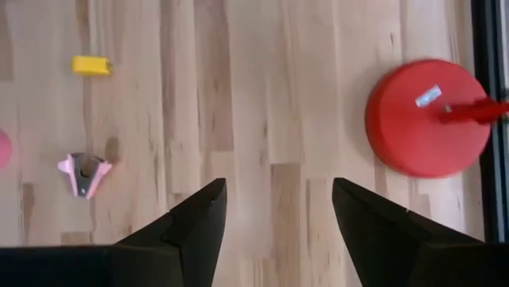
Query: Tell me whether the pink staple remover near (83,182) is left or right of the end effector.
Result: left
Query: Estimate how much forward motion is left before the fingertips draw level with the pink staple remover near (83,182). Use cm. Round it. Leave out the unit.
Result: 17
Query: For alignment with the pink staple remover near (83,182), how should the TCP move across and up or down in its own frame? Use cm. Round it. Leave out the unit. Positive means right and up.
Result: (-22, -10)
